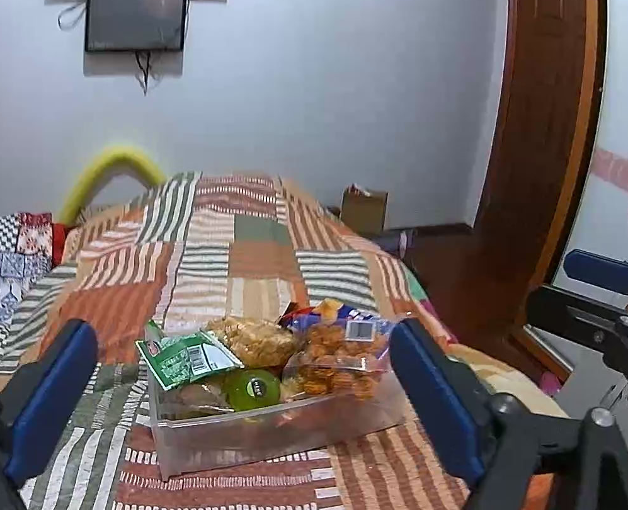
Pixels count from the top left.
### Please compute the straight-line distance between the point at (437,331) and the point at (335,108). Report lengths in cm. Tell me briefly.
Measured point to point, the point at (437,331) and the point at (335,108) are 139.1 cm apart.

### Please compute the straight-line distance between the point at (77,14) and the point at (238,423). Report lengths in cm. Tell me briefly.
Measured point to point, the point at (77,14) and the point at (238,423) are 156.2 cm apart.

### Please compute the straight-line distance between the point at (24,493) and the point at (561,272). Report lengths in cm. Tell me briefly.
Measured point to point, the point at (24,493) and the point at (561,272) are 162.5 cm apart.

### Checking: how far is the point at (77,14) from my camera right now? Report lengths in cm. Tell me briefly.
Measured from the camera, the point at (77,14) is 107.5 cm away.

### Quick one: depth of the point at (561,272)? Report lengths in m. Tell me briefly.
In this image, the depth of the point at (561,272) is roughly 1.292 m.

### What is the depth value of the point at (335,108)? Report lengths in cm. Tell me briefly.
The point at (335,108) sits 175.2 cm from the camera.

